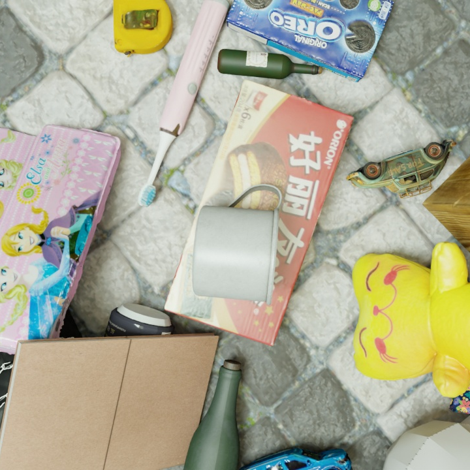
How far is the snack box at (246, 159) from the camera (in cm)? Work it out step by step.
Endpoints: (299, 97), (217, 328)
True size ≈ 24.4 cm
Size in pixels = sqrt((299 - 217)^2 + (328 - 97)^2) = 245 px
Focal length ≈ 600 px
Depth = focal length * true size / size in pixels = 600 * 24.4 / 245 = 59.8 cm
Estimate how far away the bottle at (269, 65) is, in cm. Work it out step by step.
Endpoints: (217, 60), (322, 70)
True size ≈ 10.6 cm
Size in pixels = sqrt((322 - 217)^2 + (70 - 60)^2) = 105 px
Depth = focal length * true size / size in pixels = 600 * 10.6 / 105 = 60.6 cm
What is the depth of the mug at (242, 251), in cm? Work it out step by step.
Endpoints: (257, 184), (256, 302)
True size ≈ 10.4 cm
Size in pixels = sqrt((257 - 256)^2 + (302 - 184)^2) = 118 px
Depth = focal length * true size / size in pixels = 600 * 10.4 / 118 = 52.9 cm
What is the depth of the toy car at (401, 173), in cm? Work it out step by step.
Endpoints: (346, 178), (455, 144)
True size ≈ 11.4 cm
Size in pixels = sqrt((455 - 346)^2 + (178 - 144)^2) = 114 px
Depth = focal length * true size / size in pixels = 600 * 11.4 / 114 = 60.0 cm
